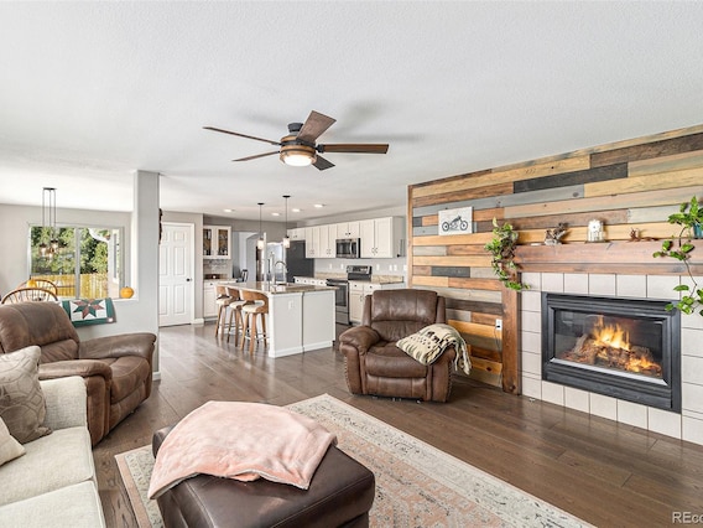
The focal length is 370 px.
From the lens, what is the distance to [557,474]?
7.77 ft

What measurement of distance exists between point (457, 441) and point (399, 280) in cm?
429

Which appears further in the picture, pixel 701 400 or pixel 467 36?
pixel 701 400

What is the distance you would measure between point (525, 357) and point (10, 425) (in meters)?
3.88

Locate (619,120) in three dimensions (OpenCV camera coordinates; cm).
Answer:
(195, -104, 270)

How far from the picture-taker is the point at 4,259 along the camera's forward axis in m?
6.49

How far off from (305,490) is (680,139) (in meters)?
3.57

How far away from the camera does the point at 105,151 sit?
3471 millimetres

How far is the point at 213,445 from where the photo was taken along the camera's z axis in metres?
1.73

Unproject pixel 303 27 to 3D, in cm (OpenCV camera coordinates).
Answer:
(-21, -103, 164)

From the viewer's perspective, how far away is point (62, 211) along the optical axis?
706 centimetres

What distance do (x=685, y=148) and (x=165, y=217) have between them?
7780mm

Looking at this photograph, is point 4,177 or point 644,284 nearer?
point 644,284

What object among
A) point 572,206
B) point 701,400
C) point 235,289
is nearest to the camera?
point 701,400

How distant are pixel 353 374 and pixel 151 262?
2606 millimetres

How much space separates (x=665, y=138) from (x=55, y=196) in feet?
25.2

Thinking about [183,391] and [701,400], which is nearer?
[701,400]

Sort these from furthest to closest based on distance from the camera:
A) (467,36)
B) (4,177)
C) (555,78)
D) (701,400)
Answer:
(4,177), (701,400), (555,78), (467,36)

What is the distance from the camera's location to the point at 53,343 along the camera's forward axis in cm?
319

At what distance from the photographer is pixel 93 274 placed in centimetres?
761

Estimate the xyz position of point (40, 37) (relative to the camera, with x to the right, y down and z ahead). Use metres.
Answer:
(-1.41, -1.03, 1.72)

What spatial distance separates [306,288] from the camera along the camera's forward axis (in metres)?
5.73

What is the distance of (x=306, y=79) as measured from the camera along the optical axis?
209cm
